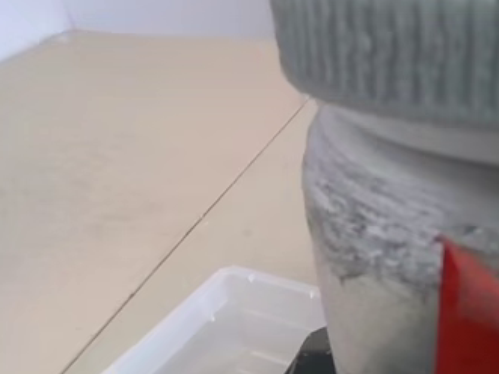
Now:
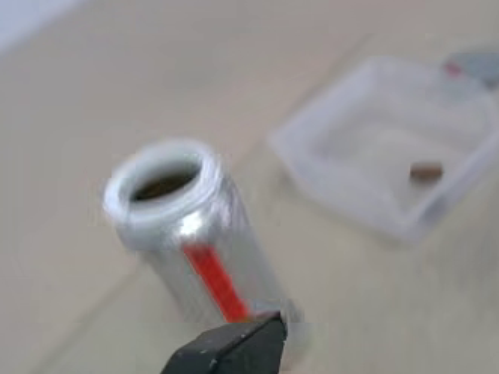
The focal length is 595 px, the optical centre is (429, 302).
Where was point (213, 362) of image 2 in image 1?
on the gripper
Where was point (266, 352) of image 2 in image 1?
on the gripper
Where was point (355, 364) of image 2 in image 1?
out of view
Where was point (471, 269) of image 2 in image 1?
out of view
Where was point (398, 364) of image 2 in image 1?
out of view
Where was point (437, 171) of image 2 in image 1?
out of view
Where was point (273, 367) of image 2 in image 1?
on the gripper
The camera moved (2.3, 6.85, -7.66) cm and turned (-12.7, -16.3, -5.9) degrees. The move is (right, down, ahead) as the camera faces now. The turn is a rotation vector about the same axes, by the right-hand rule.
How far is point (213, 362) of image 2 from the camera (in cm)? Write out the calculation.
In image 1: it moves with the camera, so can't triangulate
Depth by eye ≈ 7.4 cm
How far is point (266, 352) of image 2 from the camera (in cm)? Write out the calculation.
In image 1: it moves with the camera, so can't triangulate
Depth by eye ≈ 9.4 cm
